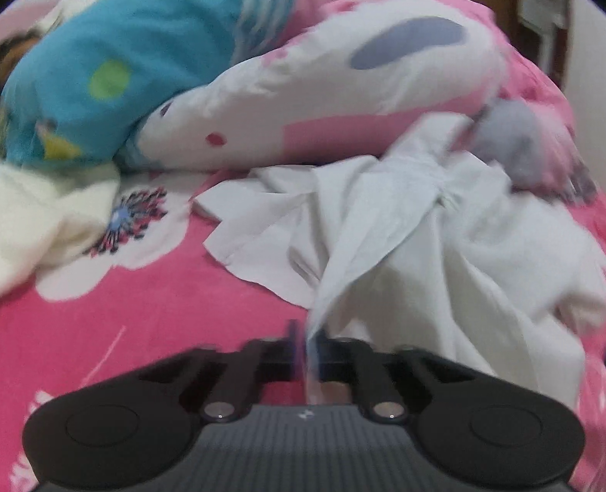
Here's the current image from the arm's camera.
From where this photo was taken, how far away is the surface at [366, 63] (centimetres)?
23.7 cm
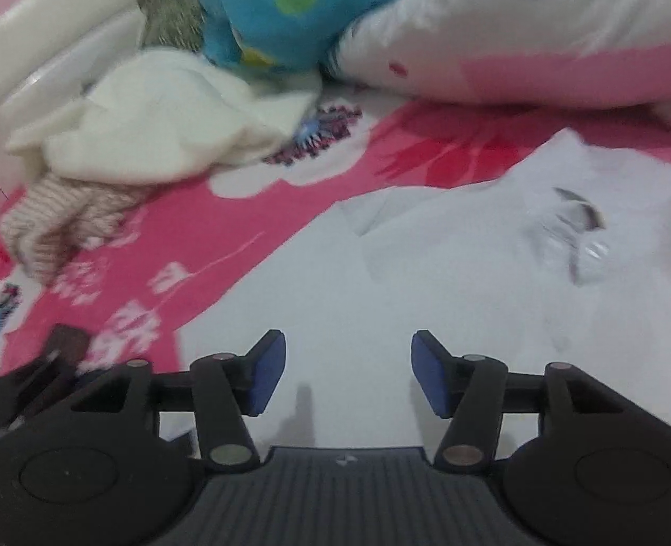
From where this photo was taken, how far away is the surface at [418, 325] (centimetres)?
22.1 cm
